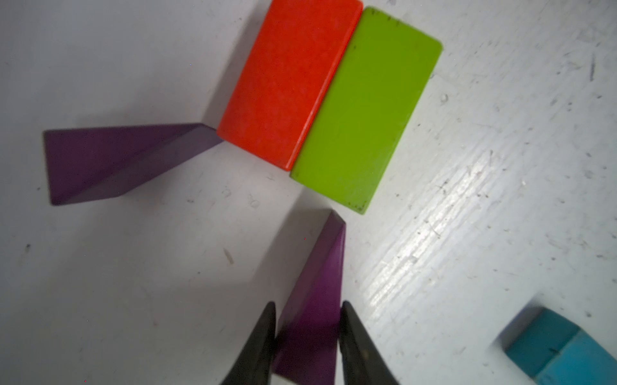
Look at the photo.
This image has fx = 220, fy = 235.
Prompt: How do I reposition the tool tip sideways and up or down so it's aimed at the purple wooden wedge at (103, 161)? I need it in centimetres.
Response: 7.4 to the left, then 6.1 up

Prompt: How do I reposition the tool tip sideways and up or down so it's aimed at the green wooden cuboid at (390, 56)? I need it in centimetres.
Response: 2.8 to the right, then 9.2 up

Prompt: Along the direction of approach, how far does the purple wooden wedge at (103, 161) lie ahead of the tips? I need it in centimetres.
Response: 1.2

